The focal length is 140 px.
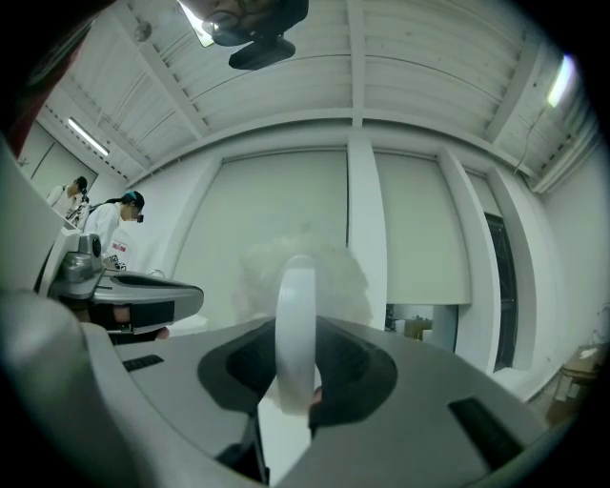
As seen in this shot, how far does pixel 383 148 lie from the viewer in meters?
1.323

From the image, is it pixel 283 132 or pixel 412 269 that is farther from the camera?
pixel 283 132

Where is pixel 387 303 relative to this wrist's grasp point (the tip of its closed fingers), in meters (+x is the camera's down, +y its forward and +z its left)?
(0.329, 0.685, -0.534)

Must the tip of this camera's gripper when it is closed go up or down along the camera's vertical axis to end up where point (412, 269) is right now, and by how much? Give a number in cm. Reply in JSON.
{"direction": "down", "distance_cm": 12.6}

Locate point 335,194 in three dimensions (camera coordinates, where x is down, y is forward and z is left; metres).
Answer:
(-0.423, 1.204, -0.280)

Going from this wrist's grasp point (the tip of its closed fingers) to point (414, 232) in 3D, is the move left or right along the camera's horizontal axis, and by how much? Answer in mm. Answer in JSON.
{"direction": "right", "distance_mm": 855}

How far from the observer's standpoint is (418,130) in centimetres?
112.6

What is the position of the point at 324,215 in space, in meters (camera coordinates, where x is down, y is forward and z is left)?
(-0.221, 1.138, -0.166)

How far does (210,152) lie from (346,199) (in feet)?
6.806

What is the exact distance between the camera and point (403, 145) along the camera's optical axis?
1.210 meters

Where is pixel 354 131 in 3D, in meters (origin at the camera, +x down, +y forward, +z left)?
(-1.218, 1.277, -0.543)

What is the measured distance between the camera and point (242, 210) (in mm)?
1319

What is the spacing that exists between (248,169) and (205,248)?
3.510 feet

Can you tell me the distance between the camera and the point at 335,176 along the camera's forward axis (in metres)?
1.295

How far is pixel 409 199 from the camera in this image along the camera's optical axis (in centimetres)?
106.0

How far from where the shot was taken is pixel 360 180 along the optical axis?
1008mm

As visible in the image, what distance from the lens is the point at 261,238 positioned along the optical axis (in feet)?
3.766

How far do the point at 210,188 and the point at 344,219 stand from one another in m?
1.701

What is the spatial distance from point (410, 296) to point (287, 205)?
1.176 meters

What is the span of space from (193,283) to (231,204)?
86.5 centimetres

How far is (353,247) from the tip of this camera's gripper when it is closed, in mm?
772

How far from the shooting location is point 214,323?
35.65 inches

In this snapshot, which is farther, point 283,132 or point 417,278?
point 283,132

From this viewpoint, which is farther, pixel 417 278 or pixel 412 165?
pixel 412 165

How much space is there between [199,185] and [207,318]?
1543 mm
